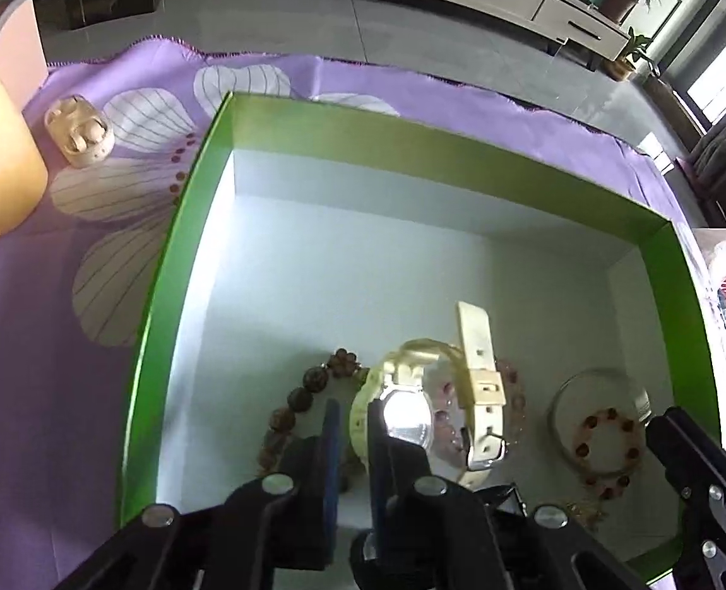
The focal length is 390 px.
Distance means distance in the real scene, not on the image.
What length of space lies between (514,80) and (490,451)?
1.57 meters

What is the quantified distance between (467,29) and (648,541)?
185.5 cm

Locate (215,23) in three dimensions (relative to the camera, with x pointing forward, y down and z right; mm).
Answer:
(1023, -945, -497)

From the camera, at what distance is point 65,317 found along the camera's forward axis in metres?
0.16

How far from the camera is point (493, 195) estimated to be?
0.659ft

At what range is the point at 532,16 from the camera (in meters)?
1.33

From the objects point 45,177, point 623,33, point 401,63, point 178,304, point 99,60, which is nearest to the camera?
point 178,304

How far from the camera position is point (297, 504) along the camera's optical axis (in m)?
0.07

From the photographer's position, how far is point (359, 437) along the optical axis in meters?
0.15

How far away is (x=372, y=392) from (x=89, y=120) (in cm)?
24.4

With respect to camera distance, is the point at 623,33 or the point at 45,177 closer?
the point at 45,177

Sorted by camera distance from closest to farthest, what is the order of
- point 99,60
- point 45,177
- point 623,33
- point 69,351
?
point 69,351, point 45,177, point 99,60, point 623,33

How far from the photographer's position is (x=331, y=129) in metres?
0.17

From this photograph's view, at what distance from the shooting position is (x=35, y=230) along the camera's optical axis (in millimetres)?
170

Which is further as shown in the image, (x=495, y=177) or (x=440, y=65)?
(x=440, y=65)

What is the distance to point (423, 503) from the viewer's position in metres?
0.07

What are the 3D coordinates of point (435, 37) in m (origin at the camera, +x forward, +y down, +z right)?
(1.273, -1.022, 0.290)

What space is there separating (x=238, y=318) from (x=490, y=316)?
138mm

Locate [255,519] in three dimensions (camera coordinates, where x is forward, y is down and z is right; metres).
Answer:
(0.061, 0.041, -0.020)

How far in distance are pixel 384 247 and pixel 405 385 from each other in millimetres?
87

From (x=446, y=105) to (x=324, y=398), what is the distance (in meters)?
0.26

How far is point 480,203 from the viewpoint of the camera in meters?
0.21
